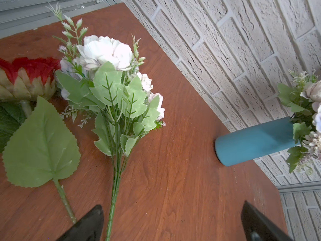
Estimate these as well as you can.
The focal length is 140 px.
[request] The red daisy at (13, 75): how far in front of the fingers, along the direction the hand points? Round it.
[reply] approx. 0.09 meters
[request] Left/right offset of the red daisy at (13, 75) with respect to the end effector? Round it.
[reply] left: 0.16 meters
